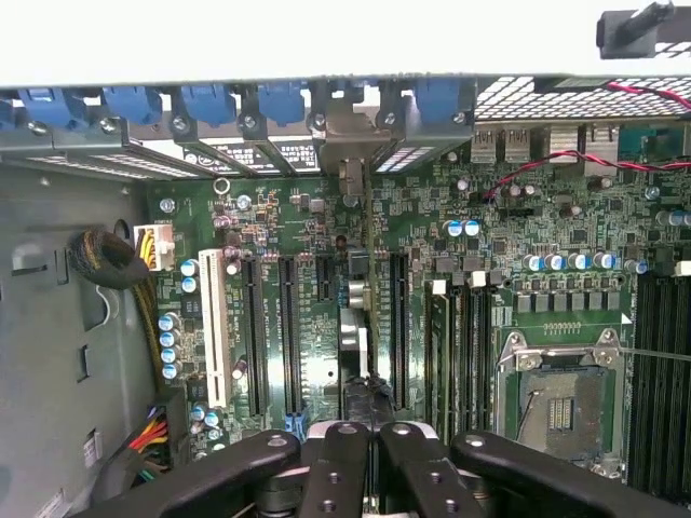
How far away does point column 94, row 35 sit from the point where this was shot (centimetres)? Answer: about 7.9 centimetres
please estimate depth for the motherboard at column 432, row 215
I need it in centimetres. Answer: about 23.6 centimetres
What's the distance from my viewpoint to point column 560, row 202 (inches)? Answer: about 9.3 inches
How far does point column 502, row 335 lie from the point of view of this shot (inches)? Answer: about 9.6 inches
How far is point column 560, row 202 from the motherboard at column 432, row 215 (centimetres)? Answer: about 7.3 centimetres
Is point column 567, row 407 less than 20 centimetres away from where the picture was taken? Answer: nope
